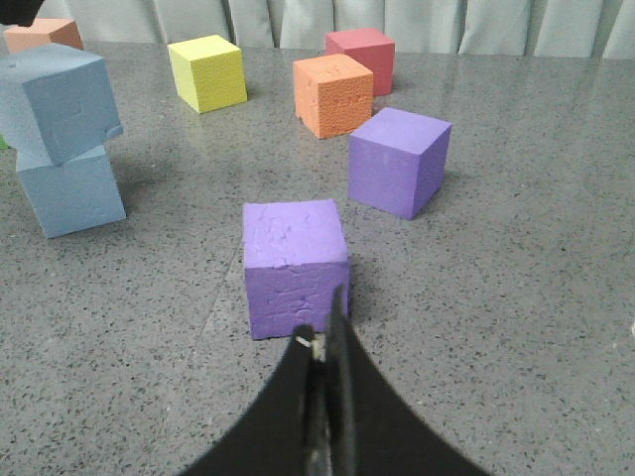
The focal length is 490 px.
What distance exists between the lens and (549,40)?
0.663 metres

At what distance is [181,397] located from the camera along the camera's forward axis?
26.8 centimetres

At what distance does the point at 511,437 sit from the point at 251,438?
0.221 metres

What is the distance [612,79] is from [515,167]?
271mm

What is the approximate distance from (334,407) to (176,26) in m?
0.742

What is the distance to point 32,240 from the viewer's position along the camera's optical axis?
0.375 m

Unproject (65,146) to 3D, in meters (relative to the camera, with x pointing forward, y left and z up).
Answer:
(0.346, 0.174, 0.056)

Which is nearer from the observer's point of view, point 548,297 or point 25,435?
point 25,435

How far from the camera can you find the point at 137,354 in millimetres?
290

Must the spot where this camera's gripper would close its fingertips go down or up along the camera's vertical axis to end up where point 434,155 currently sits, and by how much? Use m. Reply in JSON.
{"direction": "up", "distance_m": 0.087}

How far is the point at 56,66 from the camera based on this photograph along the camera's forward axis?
33.0 centimetres

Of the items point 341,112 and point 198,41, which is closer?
point 341,112

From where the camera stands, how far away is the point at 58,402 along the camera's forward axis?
10.49 inches

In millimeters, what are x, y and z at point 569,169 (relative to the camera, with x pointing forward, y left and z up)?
(445, -230, 52)

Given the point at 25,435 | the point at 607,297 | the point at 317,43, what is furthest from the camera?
the point at 317,43

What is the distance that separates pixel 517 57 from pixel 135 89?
19.88 inches

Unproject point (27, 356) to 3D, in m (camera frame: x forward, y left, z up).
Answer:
(0.291, 0.169, -0.077)

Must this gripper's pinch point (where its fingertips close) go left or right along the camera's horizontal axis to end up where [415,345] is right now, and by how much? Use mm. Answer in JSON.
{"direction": "right", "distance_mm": 57}

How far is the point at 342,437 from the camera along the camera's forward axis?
0.247 ft

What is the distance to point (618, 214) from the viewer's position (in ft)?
1.281

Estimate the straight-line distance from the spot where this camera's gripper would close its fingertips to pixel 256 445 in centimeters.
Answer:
4.9

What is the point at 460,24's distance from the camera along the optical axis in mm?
672

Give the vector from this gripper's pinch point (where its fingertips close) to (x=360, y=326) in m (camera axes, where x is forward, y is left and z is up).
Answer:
(0.187, -0.026, -0.030)

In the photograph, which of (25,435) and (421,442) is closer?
(421,442)

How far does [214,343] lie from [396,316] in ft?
0.373

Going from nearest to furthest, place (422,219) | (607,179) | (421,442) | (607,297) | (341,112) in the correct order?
(421,442) < (607,297) < (422,219) < (607,179) < (341,112)

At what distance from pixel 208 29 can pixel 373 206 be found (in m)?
0.463
